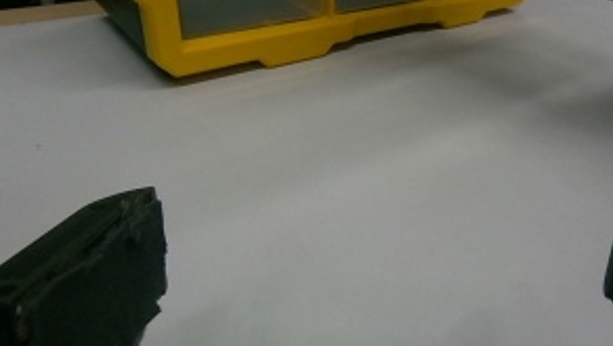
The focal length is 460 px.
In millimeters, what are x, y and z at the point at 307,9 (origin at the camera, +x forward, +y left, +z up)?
(338, -1, 119)

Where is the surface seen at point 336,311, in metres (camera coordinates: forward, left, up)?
(0.171, -0.012, -0.053)

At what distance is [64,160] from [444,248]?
0.617ft

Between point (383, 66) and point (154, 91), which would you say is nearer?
point (154, 91)

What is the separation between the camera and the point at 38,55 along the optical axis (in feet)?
1.050

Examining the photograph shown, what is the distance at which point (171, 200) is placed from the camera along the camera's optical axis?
21.5 cm

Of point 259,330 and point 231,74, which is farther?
point 231,74

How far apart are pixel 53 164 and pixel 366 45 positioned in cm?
24.5

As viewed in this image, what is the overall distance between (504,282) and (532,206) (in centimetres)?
5.9

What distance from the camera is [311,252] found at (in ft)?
0.637

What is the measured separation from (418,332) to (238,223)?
9.0cm

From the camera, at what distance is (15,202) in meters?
0.209

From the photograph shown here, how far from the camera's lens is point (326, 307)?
17.3 cm

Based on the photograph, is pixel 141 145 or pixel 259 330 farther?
pixel 141 145

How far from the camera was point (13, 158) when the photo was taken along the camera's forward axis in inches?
9.14

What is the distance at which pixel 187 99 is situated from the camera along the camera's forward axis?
0.288m

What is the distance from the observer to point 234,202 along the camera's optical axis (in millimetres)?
217

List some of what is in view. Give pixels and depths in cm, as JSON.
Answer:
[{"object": "cabinet", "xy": [244, 42], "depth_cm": 30.7}]
